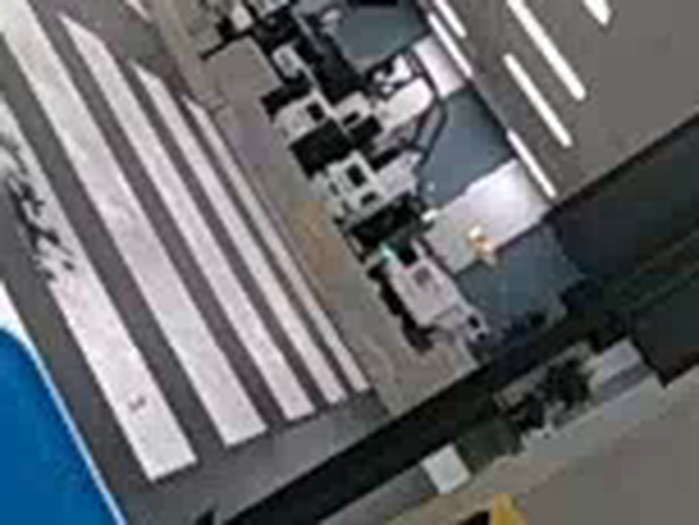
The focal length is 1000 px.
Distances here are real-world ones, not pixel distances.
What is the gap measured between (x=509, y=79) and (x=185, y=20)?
94.78 inches

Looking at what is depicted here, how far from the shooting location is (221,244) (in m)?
5.060

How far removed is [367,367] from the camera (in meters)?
7.165

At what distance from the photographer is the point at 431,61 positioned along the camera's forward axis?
24.317 feet

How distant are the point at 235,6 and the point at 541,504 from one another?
530.9 centimetres

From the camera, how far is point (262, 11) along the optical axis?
689.4 cm

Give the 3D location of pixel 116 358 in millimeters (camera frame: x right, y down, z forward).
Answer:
(-685, 277, 2894)

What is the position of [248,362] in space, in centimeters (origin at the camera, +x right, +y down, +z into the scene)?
(-43.8, 42.1, 428.0)

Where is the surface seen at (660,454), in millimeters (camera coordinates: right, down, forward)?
(676, 416, 2304)

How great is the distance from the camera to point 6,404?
0.442m

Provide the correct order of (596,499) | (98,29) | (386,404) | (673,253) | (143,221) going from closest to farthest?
(673,253) < (596,499) < (143,221) < (98,29) < (386,404)

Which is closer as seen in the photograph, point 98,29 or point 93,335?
point 93,335

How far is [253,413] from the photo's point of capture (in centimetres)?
393.1

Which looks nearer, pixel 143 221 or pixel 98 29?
pixel 143 221

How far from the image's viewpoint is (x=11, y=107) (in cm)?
318.5

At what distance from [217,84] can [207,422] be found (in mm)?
4217

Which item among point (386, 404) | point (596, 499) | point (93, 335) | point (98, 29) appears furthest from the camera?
point (386, 404)

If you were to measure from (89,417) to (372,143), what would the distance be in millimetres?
5255

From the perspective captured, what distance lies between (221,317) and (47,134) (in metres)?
1.199

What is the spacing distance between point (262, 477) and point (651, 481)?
1.646 meters

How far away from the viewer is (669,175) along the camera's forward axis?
1.697 meters

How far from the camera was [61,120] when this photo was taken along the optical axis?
3667mm

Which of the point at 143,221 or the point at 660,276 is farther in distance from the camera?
the point at 143,221
